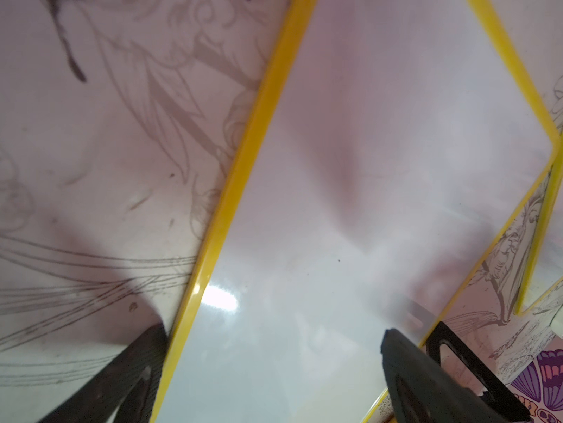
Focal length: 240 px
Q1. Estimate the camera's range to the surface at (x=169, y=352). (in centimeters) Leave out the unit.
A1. 9.8

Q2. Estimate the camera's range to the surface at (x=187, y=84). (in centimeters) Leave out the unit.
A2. 6.3

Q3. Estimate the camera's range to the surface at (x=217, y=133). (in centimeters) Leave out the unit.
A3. 7.1

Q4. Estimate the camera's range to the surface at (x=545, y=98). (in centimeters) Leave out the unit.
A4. 13.6

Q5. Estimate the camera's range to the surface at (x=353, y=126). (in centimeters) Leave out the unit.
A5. 8.9

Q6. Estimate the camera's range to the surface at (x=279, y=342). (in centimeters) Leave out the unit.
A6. 12.7

